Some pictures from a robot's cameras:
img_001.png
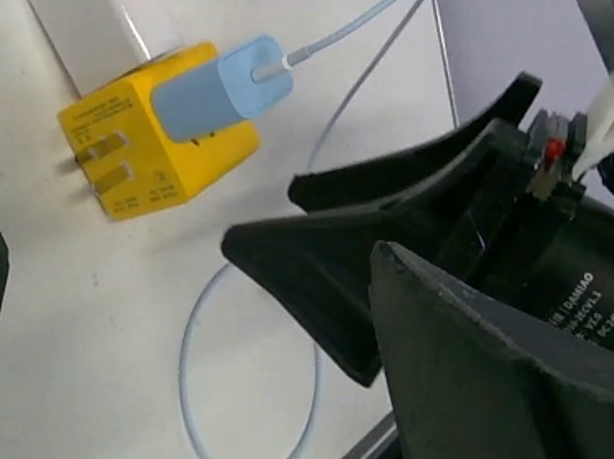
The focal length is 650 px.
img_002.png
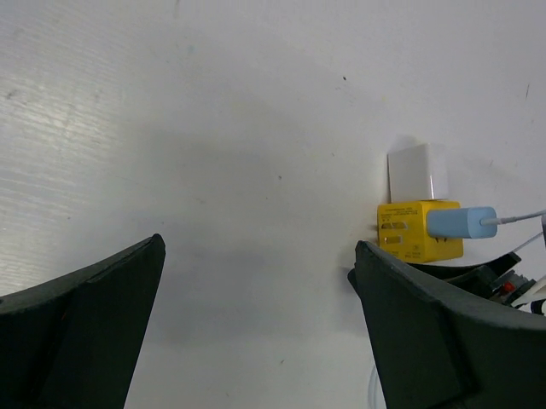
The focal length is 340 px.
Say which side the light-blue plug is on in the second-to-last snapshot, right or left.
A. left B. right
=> A
